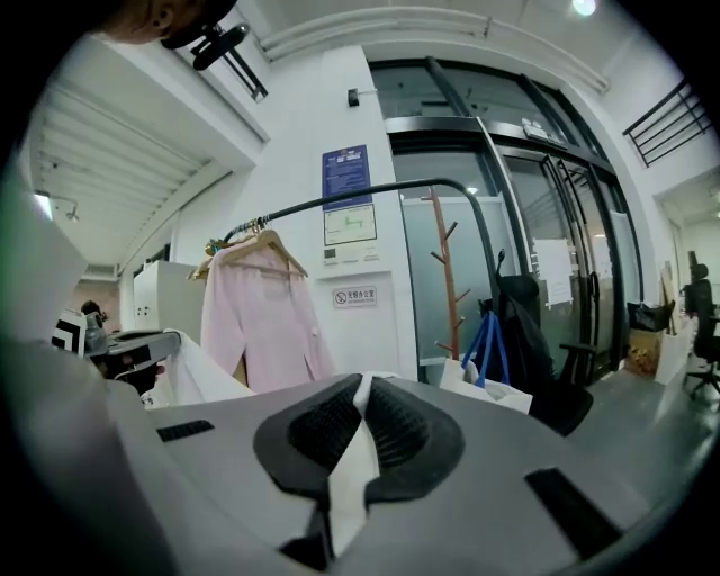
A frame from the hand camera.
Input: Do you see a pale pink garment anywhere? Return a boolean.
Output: True
